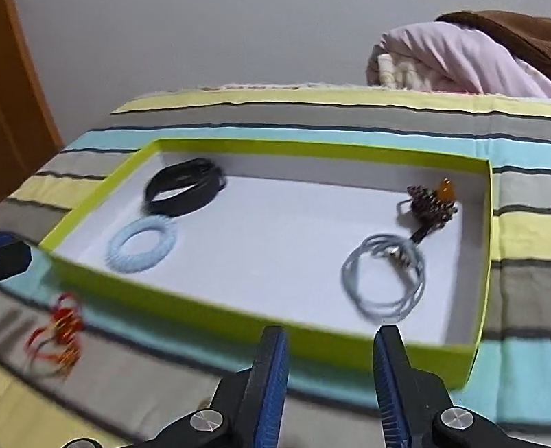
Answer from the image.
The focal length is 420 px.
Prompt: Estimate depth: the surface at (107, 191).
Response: about 32.3 cm

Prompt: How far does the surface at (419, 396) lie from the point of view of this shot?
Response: about 8.4 cm

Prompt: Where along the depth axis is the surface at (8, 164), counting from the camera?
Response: about 106.6 cm

